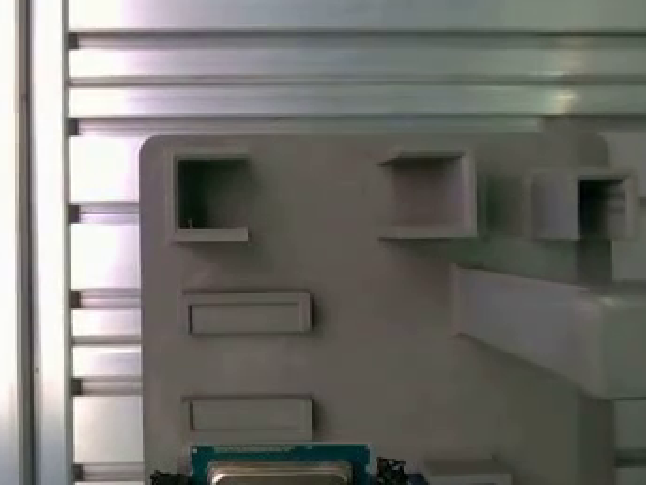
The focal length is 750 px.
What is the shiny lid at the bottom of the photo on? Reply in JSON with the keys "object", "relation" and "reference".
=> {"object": "shiny lid", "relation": "on", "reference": "green circuit board"}
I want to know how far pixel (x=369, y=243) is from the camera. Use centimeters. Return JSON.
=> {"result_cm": 34.5}
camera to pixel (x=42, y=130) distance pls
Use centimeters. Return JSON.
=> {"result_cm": 32.9}
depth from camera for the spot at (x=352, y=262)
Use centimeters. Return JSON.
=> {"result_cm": 34.4}
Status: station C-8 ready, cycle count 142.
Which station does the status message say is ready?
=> The station that is ready is C-8.
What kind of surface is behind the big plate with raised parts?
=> It is a silvery metal surface with long horizontal grooves.
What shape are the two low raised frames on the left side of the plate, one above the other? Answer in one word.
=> Rectangle
